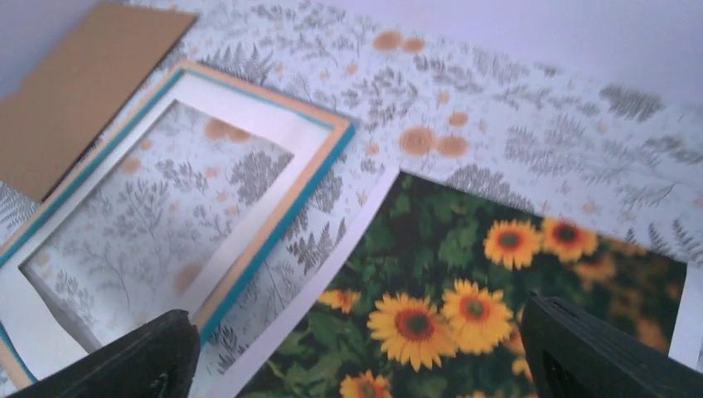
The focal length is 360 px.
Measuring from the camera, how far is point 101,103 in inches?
23.18

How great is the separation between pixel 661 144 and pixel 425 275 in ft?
0.870

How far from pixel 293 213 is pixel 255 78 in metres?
0.251

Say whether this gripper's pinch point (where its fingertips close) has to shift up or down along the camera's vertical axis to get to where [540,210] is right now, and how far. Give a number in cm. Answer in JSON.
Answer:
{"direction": "up", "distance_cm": 2.6}

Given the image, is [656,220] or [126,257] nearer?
[656,220]

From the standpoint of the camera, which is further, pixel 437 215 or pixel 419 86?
pixel 419 86

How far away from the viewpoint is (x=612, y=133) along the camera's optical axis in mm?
362

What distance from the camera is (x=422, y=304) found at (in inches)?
13.03

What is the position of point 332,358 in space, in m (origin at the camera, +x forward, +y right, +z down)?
(0.328, -0.020, 0.145)

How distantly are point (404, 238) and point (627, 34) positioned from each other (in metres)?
0.330

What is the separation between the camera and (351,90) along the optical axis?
0.474 meters

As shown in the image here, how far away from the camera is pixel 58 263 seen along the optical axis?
1.511 feet

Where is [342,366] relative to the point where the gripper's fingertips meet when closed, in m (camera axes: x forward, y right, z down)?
(0.228, -0.011, 0.115)

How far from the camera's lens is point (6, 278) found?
45.4 cm

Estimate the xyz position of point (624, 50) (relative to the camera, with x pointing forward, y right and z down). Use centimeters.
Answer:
(38.0, 29.3, -16.4)

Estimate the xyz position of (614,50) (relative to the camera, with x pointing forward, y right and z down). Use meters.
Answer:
(0.384, 0.286, -0.166)

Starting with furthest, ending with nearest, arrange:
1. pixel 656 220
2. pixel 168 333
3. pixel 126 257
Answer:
1. pixel 126 257
2. pixel 656 220
3. pixel 168 333

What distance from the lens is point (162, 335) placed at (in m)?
0.079

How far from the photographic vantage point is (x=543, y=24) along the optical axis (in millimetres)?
428

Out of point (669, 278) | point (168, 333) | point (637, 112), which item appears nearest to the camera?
point (168, 333)

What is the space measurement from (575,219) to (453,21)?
0.995ft

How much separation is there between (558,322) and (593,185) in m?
0.325

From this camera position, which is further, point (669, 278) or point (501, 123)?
point (501, 123)

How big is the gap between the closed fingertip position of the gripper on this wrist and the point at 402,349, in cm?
24.7

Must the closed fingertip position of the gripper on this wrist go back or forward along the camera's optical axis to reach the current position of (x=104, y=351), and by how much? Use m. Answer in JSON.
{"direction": "back", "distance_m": 0.028}

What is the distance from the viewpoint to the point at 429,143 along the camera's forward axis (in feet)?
1.340

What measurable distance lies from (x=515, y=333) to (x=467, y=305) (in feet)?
0.143
